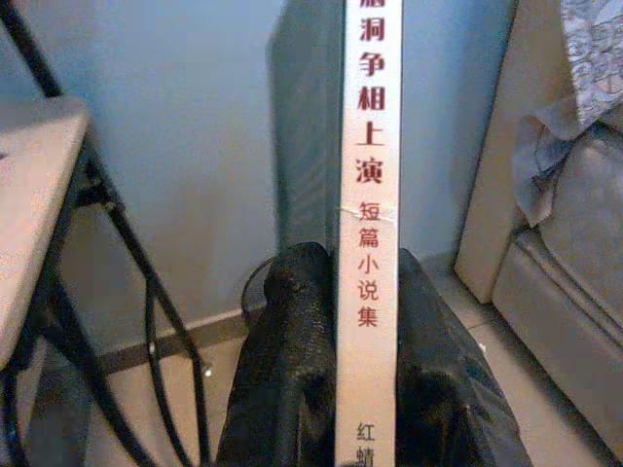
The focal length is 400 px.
**More than 300 millimetres between the camera and the surface at (564, 401)? Reply YES or NO.**
YES

**how far the surface at (290, 343) from the surface at (585, 326)
In mm, please. A rough figure will do. Tell me briefly.**
Roughly 850 millimetres in a straight line.

**So how far away from us is the surface at (588, 136) in this picture, in mm? A rough figure will do. Tell me briefly.**
The camera is 648 millimetres from the surface at (588, 136).

